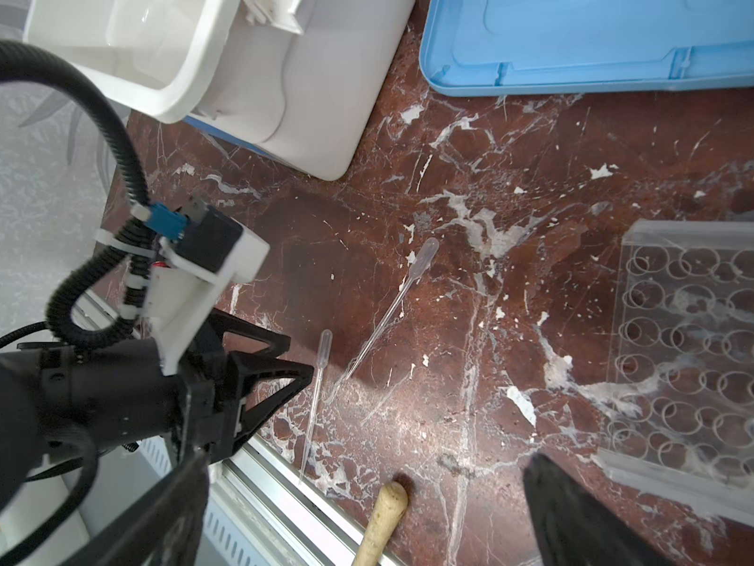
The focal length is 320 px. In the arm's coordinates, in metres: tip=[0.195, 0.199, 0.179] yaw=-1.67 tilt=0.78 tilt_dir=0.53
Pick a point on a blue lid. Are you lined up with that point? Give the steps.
Blue lid: pixel (495, 45)
Going straight down, the gripper lands at: (474, 384)
Offset right in the picture: about 0.032 m
Offset up in the picture: about 0.247 m
Picture right, in the arm's axes = (cos(yaw), sin(yaw)) = (cos(-1.67), sin(-1.67)) = (-0.099, -0.995)
Picture up, in the arm's axes = (-sin(yaw), cos(yaw)) = (0.995, -0.099)
Move = offset right * picture right + offset up * picture up = 0.032 * (-0.099, -0.995) + 0.247 * (0.995, -0.099) = (0.243, -0.056) m
Goal = tip + move = (0.195, 0.199) + (0.243, -0.056) = (0.438, 0.143) m
Distance to move = sqrt(0.243^2 + (-0.056)^2) = 0.249 m
Lined up (within 0.02 m)? 0.249 >= 0.02, so no
